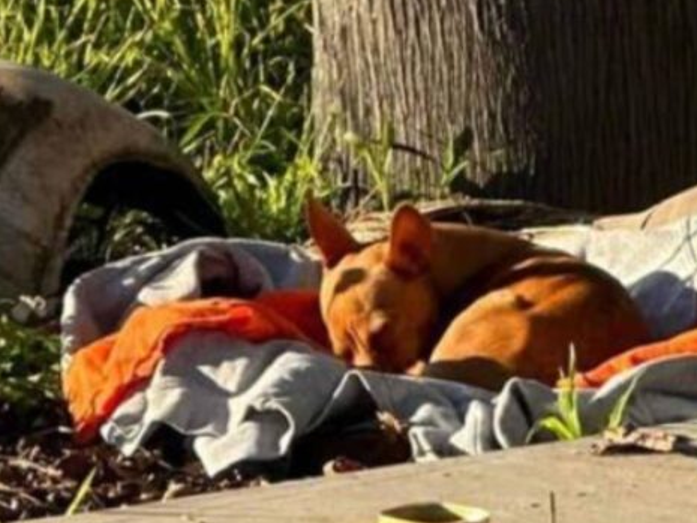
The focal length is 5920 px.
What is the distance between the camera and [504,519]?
8.51 metres

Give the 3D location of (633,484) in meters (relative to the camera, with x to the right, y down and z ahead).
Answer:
(0.43, 0.34, 8.92)

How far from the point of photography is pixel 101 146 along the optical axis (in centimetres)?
1397

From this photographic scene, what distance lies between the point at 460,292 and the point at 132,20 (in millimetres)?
5231

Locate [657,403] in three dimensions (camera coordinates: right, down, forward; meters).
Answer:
(0.57, 0.26, 10.87)

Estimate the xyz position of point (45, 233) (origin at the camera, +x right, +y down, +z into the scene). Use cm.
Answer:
(-69, -6, 1351)

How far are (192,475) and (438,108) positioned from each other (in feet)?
14.4

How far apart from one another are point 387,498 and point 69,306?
3680 mm

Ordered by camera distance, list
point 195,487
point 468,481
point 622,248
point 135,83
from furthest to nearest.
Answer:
1. point 135,83
2. point 622,248
3. point 195,487
4. point 468,481

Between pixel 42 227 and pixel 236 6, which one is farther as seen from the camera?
pixel 236 6

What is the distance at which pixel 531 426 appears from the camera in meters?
10.5

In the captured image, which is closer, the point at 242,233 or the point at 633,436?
the point at 633,436

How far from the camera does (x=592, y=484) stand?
895 cm

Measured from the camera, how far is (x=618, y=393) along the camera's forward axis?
1068 centimetres

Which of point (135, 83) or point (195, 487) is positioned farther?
point (135, 83)

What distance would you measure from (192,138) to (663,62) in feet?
5.78

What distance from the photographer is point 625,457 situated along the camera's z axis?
30.5ft

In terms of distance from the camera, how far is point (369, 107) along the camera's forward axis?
50.6 ft

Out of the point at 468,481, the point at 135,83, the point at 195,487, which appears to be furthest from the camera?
the point at 135,83

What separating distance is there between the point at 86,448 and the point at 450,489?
8.08 feet

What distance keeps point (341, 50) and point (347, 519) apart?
7.10 metres

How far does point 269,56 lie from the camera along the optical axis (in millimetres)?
17435

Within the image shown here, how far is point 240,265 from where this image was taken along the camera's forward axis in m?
12.9
